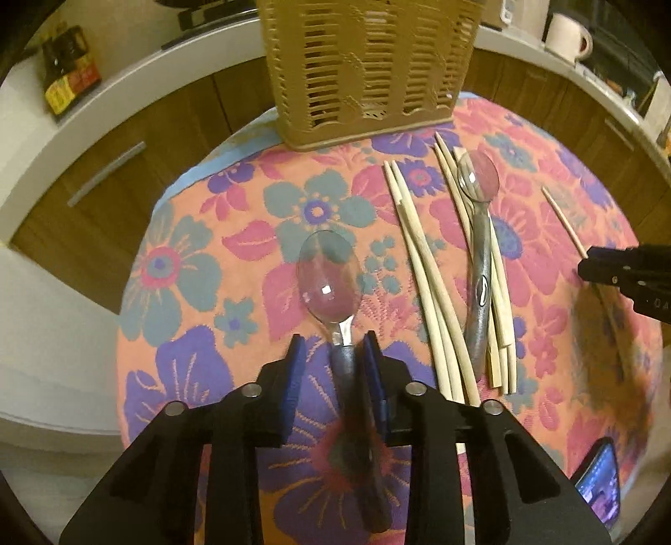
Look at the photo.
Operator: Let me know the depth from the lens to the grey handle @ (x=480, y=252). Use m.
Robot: 0.145 metres
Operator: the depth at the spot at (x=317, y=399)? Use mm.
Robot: 117 millimetres
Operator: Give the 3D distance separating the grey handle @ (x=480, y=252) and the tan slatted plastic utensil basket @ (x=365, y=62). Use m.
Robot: 0.157 metres
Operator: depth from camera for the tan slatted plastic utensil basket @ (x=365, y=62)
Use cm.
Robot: 13.7 centimetres
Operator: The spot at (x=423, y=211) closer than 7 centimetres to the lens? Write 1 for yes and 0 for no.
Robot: 0
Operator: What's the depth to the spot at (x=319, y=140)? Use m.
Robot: 0.191 metres
